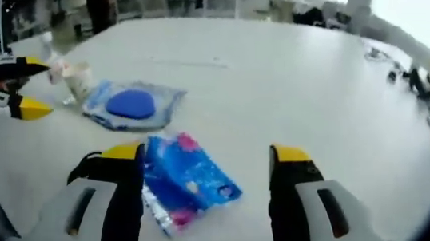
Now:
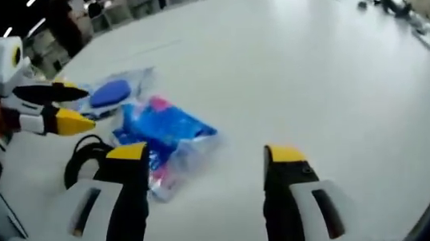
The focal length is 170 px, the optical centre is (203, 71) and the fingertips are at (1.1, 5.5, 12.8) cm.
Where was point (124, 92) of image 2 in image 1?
[149, 111]
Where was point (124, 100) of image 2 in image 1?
[147, 120]
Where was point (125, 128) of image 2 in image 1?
[149, 162]
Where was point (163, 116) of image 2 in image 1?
[189, 159]
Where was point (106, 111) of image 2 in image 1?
[125, 125]
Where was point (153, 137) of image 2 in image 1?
[177, 183]
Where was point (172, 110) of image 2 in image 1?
[198, 154]
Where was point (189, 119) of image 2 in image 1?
[215, 168]
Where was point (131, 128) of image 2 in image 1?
[155, 165]
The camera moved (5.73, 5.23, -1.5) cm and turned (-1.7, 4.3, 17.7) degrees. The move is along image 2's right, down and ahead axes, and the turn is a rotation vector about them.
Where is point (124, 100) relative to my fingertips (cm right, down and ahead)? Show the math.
Same point in image 1: (147, 120)
Lens distortion: small
Corrected for the turn = (147, 120) rotated by (1.7, -4.3, -17.7) degrees = (151, 133)
Parallax in y = 133 - 100 = 33 px
Pixels from centre = 133 - 71 = 62 px
Depth = (focal length × move down - pixels from centre × move ahead) / parallax = (170 × 5.23 - 62 × (-1.5)) / 33 = (889.1 - (-93)) / 33 = 982.1 / 33 = 29.8 cm
Right of the camera ≈ -15.3 cm
Down from the camera ≈ 5.5 cm
Offset = (right, down, depth) - fingertips = (-15.3, 5.5, 29.8) - (1.1, 5.5, 12.8) = (-16.4, 0.0, 17.0) cm
Between the fingers? no
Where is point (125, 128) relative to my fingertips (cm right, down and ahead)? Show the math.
Same point in image 1: (149, 162)
Lens distortion: too large to triangulate
Depth by eye ≈ 20.9 cm
Right of the camera ≈ -10.9 cm
Down from the camera ≈ 8.0 cm
Offset = (right, down, depth) - fingertips = (-10.9, 8.0, 20.9) - (1.1, 5.5, 12.8) = (-12.0, 2.5, 8.1) cm
Between the fingers? no
